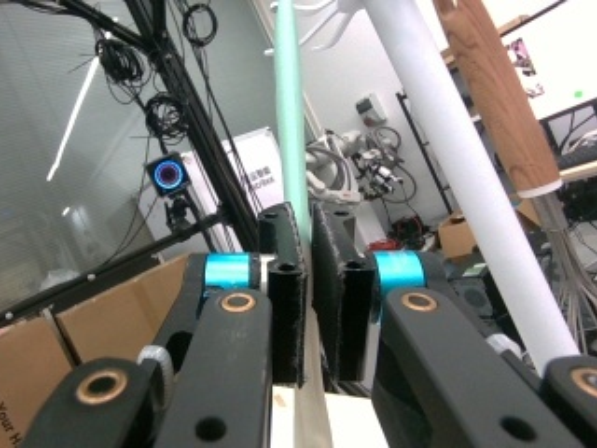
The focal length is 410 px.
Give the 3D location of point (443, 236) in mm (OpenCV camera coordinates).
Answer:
(896, 75, 2630)

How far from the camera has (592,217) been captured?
253.4 cm

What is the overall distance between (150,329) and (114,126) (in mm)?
1564

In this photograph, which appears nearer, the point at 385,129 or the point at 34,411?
the point at 34,411

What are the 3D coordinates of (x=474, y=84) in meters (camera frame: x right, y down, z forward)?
(0.083, -0.066, 0.200)

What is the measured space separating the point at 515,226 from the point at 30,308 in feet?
4.305

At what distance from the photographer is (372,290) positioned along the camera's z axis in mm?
80

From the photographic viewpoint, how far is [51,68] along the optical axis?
2.595 meters

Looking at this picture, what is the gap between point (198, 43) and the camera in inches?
56.20

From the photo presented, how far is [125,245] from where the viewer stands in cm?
263.7

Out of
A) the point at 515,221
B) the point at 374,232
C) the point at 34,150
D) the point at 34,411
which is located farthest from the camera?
the point at 374,232

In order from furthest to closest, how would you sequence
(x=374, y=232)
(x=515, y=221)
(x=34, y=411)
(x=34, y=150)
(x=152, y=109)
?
(x=374, y=232)
(x=34, y=150)
(x=34, y=411)
(x=152, y=109)
(x=515, y=221)

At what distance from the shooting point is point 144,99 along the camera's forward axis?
1.530 m

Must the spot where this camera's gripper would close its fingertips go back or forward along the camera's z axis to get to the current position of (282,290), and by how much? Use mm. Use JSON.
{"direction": "back", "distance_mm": 33}

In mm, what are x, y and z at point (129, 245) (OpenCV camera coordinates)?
(-1138, 144, 2644)

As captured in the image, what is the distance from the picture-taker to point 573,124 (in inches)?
61.74

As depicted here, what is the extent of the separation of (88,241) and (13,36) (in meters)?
1.449

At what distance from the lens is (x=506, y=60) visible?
0.631 feet

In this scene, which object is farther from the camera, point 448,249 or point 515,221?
point 448,249

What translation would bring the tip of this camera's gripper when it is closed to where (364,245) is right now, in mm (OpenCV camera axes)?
(490, 154, 2998)

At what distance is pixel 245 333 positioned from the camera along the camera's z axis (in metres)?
0.060

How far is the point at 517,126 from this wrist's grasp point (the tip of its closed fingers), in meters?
0.141

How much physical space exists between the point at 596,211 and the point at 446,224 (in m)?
0.812

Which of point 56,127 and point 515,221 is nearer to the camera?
point 515,221

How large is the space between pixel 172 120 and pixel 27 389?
1.305 m

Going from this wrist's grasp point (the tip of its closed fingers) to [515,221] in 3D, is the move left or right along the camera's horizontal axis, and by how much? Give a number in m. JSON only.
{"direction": "right", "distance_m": 0.099}

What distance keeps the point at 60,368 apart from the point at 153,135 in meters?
1.141
